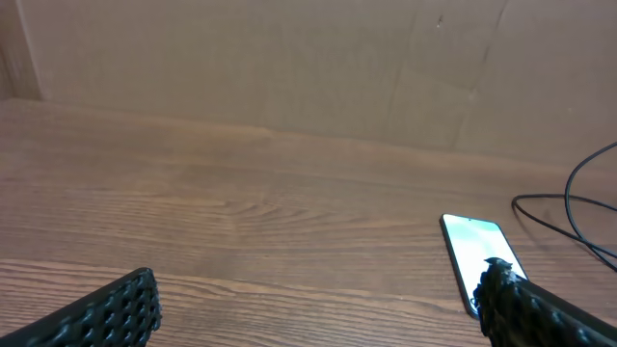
Query: Need the left-right offset of the phone at (x=474, y=236) wrt the fingertips. Answer in centimetres. Tell me briefly.
Result: Maybe 20.5 cm to the right.
Query: How far does the phone at (x=474, y=236) lie from the point of view of this shot? Answer in centimetres. Tell me briefly.
Result: Close to 38.6 cm.
